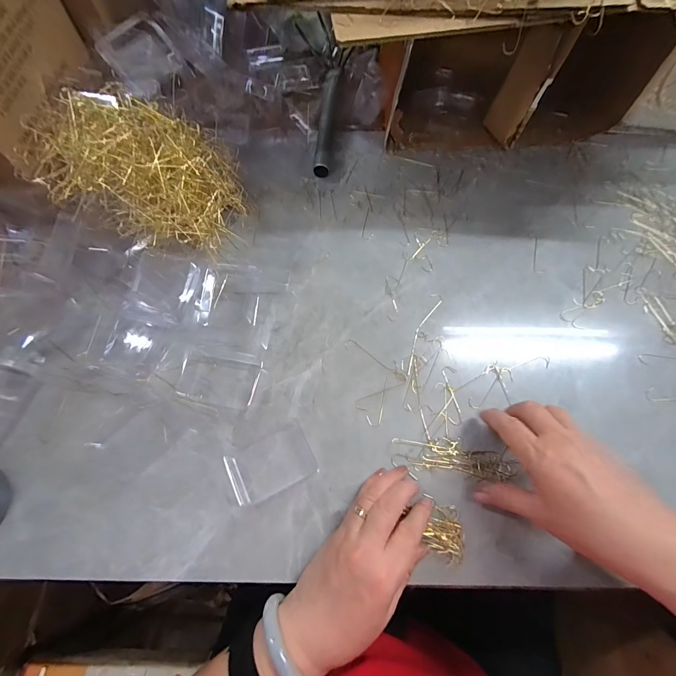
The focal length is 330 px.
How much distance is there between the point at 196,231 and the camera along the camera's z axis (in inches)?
15.29

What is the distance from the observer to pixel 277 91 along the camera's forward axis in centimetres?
53.1

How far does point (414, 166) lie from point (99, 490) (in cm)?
56.5

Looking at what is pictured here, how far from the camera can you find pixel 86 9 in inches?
18.55

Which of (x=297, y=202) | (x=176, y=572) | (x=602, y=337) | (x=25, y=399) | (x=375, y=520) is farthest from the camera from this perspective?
(x=297, y=202)

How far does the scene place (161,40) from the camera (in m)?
0.480

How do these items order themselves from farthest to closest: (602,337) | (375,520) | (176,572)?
(602,337) > (176,572) > (375,520)

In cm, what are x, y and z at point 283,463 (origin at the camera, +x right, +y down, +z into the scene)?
(-5.4, 12.2, 32.6)

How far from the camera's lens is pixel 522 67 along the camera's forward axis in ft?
1.487

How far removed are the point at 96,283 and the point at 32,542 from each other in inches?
10.51

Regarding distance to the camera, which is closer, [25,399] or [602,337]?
[25,399]

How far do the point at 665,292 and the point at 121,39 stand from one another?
0.791 meters

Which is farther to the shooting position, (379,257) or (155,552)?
(379,257)

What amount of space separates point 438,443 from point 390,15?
40.9 centimetres

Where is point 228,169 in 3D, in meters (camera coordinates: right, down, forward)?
(-0.137, -0.212, 0.418)

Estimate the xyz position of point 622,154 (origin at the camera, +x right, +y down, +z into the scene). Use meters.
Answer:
(0.448, -0.288, 0.523)

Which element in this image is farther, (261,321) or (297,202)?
(297,202)

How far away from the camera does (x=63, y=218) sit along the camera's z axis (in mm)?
350

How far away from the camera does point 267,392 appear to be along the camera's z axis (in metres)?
0.355

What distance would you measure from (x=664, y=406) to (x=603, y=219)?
0.267 metres

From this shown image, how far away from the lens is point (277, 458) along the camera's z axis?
0.328m

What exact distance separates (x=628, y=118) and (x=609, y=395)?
1.791 ft

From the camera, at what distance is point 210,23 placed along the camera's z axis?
1.729 ft
